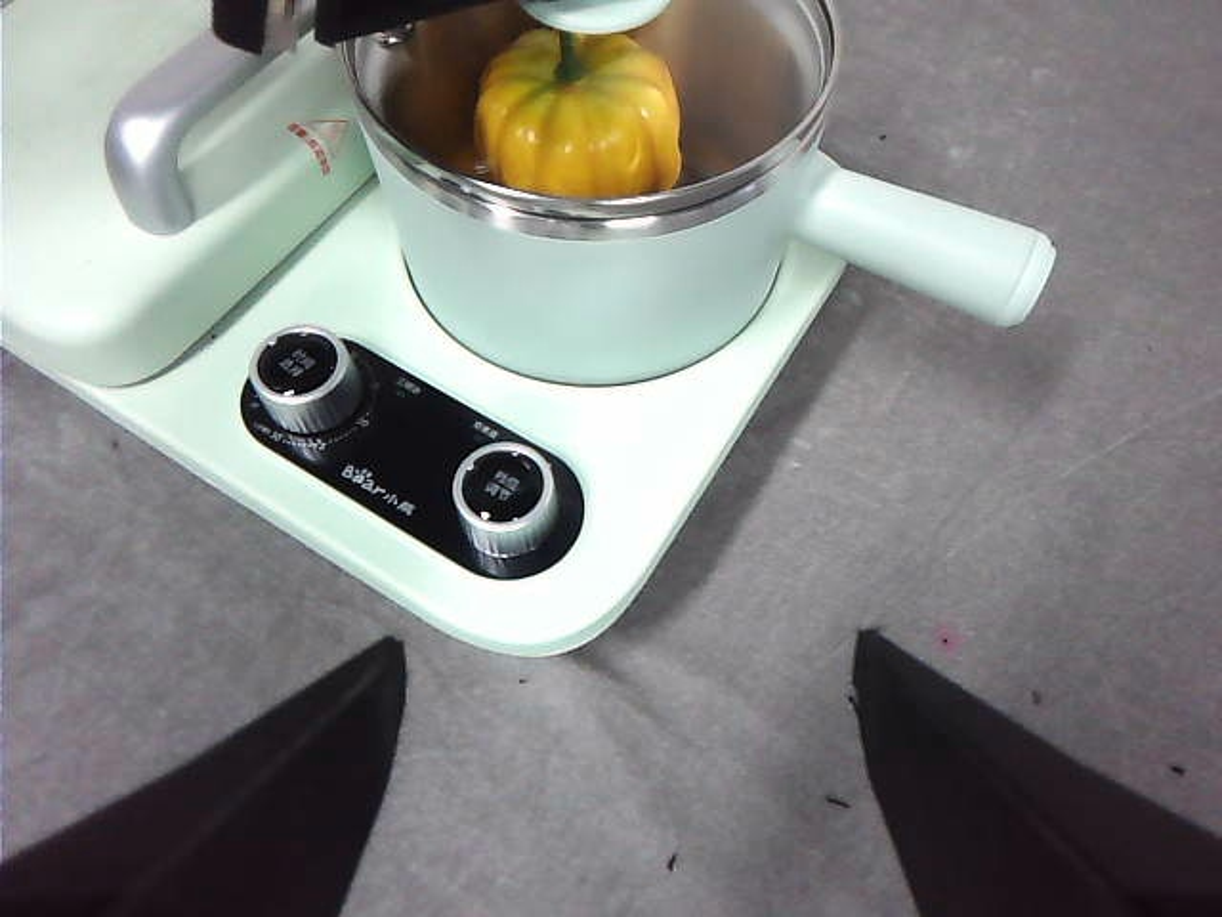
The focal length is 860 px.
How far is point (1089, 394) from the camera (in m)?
0.391
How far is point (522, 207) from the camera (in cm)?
24.2
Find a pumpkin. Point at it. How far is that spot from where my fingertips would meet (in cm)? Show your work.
Where the fingertips would meet: at (633, 662), depth ≈ 12.3 cm
Pumpkin: at (575, 111), depth ≈ 31.4 cm
Ahead = object depth - fingertip depth = 31.4 - 12.3 = 19.1 cm
Right of the fingertips ≈ -1.9 cm
Down from the fingertips ≈ -15.5 cm
Distance = √(ahead² + right² + down²) = √(19.1² + (-1.9)² + (-15.5)²) = 24.7 cm
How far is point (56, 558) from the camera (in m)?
0.338
